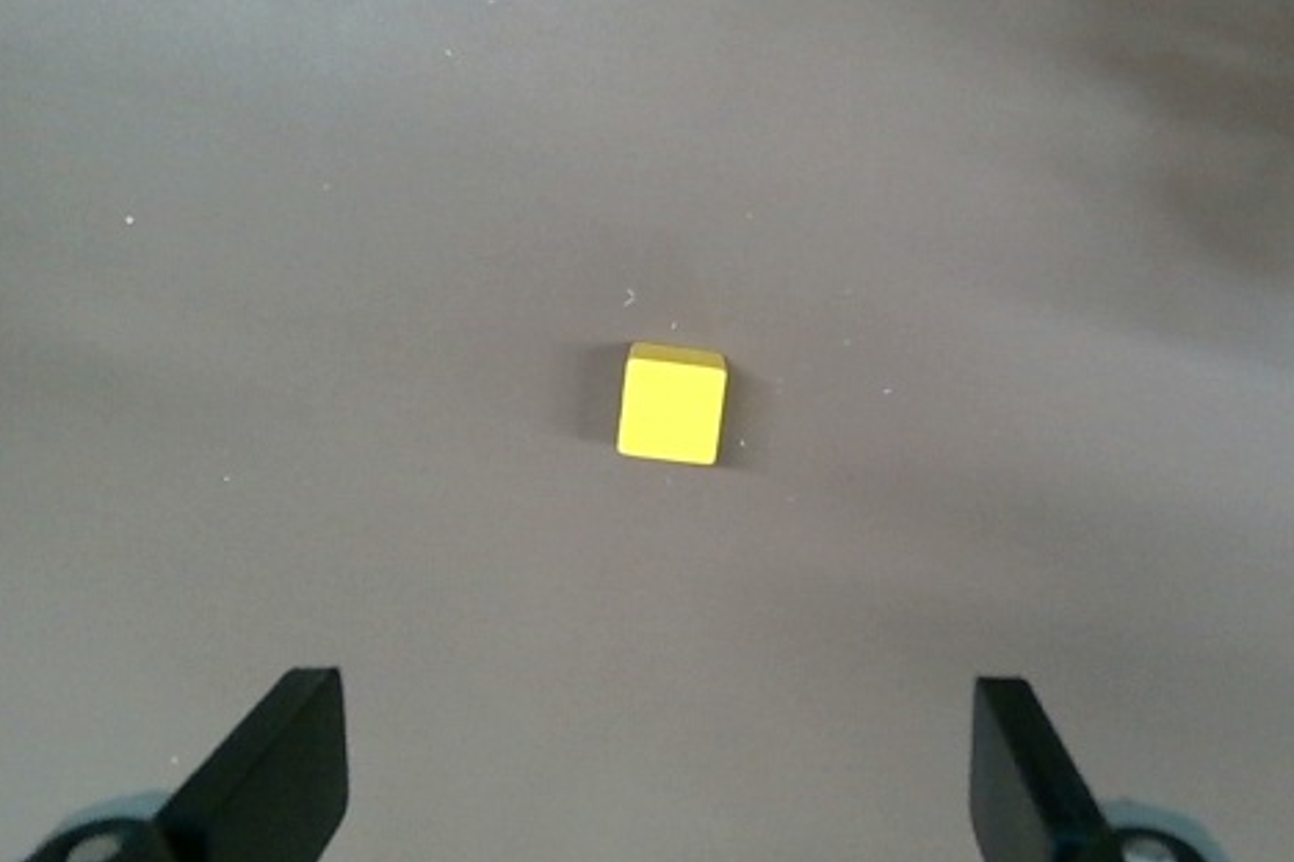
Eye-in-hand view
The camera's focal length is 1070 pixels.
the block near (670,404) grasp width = 5.3 cm
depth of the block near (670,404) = 54.4 cm
